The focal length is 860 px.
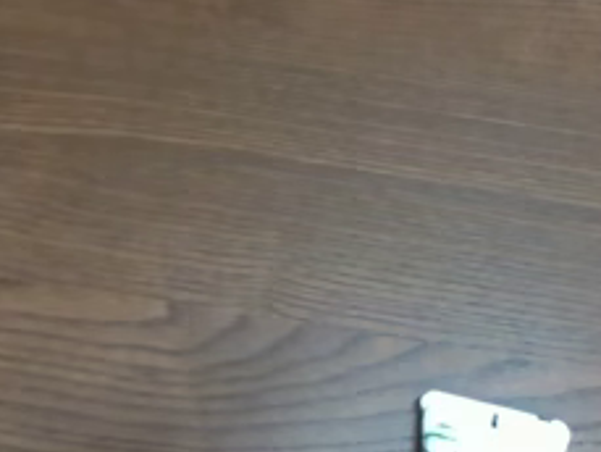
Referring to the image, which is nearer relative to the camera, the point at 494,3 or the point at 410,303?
the point at 410,303

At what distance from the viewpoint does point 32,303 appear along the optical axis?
0.44 m

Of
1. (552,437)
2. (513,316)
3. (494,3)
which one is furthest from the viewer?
(494,3)

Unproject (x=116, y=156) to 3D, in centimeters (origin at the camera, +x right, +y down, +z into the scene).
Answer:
(-9.8, -3.6, 47.1)

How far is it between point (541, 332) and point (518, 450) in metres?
0.07

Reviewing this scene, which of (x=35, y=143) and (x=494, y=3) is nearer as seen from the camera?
(x=35, y=143)

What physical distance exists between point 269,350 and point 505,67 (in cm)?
21.8

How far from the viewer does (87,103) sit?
48.2cm

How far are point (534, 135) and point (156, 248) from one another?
221 mm

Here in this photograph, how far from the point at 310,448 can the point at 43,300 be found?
0.15m

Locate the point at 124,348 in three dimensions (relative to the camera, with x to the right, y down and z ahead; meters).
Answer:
(-0.088, 0.062, 0.432)

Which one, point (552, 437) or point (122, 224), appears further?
point (122, 224)

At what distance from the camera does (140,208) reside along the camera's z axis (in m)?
0.46

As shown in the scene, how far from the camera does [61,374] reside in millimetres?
426

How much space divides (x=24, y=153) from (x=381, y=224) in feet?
0.64

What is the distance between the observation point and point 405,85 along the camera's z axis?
494 millimetres

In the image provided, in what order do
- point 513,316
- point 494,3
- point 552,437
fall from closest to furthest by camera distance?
point 552,437 < point 513,316 < point 494,3

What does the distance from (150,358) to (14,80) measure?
6.91 inches

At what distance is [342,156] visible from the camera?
476mm

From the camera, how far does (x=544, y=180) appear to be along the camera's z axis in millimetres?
475

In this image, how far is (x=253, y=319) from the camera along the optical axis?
44.0 centimetres

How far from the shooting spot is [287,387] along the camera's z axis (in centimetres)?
42.7

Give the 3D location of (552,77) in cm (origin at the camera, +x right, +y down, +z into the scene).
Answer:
(14.9, -8.7, 50.0)
